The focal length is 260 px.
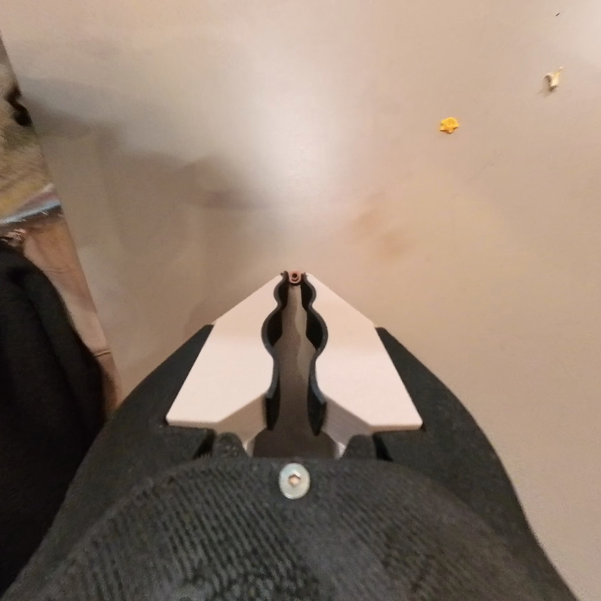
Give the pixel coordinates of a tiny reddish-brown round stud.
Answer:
(295,277)

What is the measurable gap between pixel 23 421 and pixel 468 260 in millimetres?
261

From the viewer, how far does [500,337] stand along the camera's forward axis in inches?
5.58

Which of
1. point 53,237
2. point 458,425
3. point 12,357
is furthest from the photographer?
point 53,237

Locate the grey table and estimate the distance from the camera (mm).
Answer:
(321, 121), 177 mm

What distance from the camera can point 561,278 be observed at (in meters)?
0.14

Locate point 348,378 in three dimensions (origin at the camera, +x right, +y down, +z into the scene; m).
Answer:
(0.014, 0.022, 0.075)

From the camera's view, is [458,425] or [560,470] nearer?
[458,425]

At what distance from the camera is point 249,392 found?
0.07 m

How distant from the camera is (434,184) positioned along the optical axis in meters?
0.16

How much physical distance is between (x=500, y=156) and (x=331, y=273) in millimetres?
126

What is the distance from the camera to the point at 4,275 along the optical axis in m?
0.17

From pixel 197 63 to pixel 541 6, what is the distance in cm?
24.2

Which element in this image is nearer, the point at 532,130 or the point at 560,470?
the point at 560,470

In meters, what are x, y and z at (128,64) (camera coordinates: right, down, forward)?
(-0.134, -0.183, 0.199)

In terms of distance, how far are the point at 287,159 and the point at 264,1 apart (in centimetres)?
14.1

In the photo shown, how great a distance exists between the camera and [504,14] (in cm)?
18.1

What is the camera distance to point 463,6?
185 millimetres

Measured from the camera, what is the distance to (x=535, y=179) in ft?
0.52
